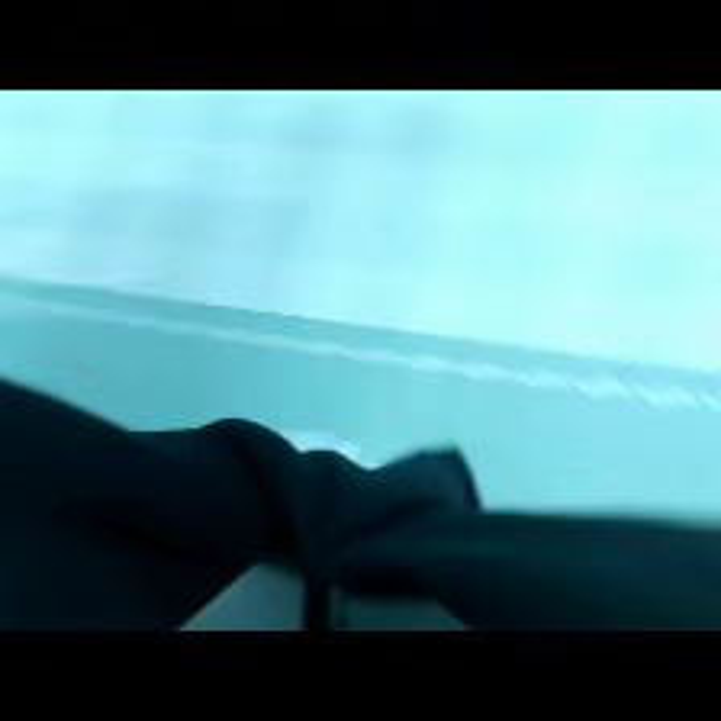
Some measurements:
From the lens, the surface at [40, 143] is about 23.7in away.
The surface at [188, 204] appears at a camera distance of 21.7in.
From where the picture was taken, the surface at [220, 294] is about 20.9in away.
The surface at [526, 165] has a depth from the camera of 18.9in.
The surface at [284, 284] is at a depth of 20.4in.
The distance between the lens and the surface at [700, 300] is 17.1in.
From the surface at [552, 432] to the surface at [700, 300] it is 4.5in.
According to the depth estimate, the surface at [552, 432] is 17.7in from the camera.
